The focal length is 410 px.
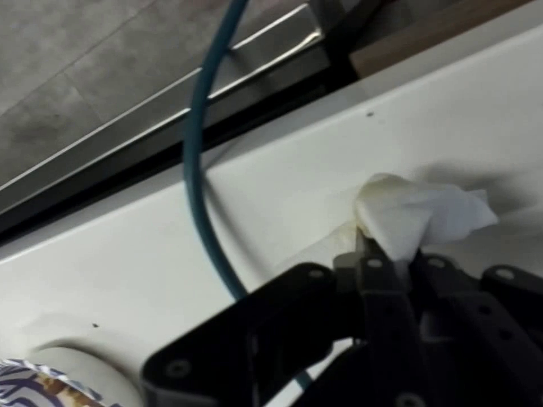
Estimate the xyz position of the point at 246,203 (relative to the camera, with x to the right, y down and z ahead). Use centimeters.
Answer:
(-1.3, 0.0, 22.0)

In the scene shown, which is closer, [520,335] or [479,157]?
[520,335]

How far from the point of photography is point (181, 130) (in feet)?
0.915

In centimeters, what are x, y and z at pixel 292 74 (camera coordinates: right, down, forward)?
(1.2, -7.2, 23.3)

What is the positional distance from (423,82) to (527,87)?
38 mm

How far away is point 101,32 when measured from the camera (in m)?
1.238

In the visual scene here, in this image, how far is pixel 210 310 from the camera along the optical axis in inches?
11.09

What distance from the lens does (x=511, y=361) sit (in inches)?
2.94

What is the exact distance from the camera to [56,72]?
1379 millimetres

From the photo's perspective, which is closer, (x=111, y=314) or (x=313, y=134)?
(x=313, y=134)

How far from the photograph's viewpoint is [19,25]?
132.4cm

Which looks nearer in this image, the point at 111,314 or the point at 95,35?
the point at 111,314

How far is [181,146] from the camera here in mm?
292

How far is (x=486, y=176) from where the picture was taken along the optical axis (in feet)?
0.560

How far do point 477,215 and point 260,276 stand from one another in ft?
0.425

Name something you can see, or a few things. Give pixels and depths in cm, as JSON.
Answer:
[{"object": "napkin", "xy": [426, 215], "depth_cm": 15.6}]

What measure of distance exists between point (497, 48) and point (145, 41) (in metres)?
1.214

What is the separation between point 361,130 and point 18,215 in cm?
33.5
